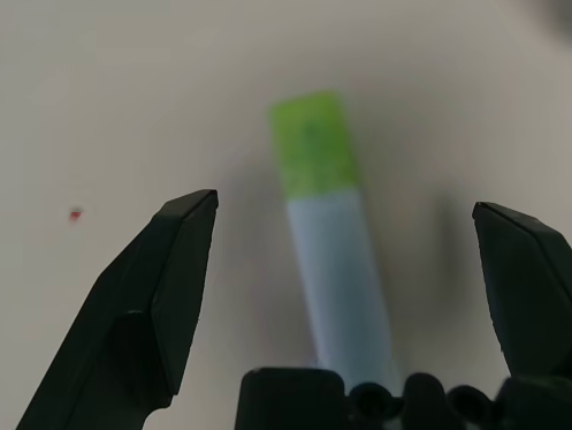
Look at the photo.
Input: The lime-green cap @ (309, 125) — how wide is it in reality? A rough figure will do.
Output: Close to 1 in.
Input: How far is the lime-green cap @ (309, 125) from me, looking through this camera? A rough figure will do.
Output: Estimated at 6 in.
